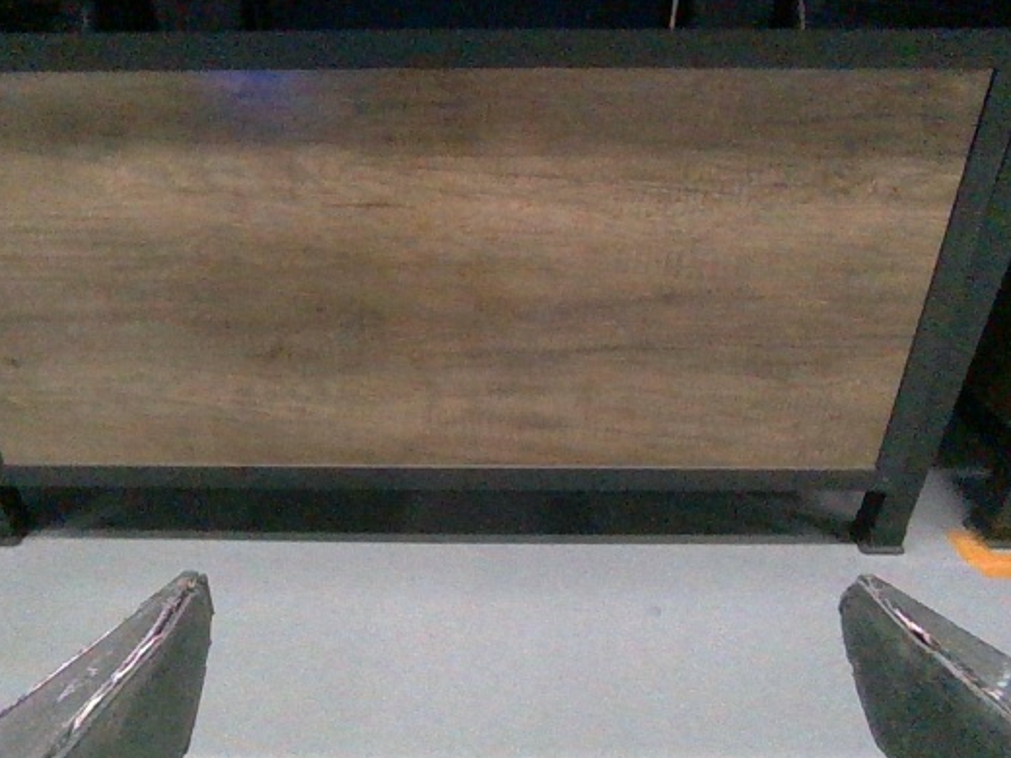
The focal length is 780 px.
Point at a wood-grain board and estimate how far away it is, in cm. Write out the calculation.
Position in the image: (609, 269)
Edge pixels: (433, 465), (435, 71)
Size in pixels = √((435 − 433)² + (465 − 71)²) = 394 px
Physical size ≈ 38.8 cm
Distance = focal length × physical size / size in pixels = 780 × 38.8 / 394 = 76.8 cm
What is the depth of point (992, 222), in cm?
69.7
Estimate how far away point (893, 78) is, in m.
0.636
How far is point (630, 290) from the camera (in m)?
0.728
